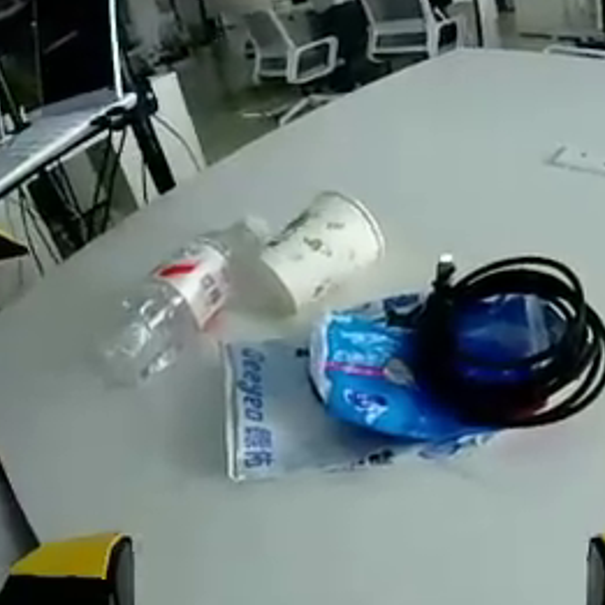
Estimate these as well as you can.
### Panning a tight window horizontally from the bottle @ (188, 290) toward the white paper cup @ (332, 239): is that a pan to the left or right?
[1] right
[2] left
1

### Which side of the white paper cup @ (332, 239), left or right, should a spoon go if it must sit between the white paper cup @ (332, 239) and the bottle @ (188, 290) in the picture?
[1] right
[2] left
2

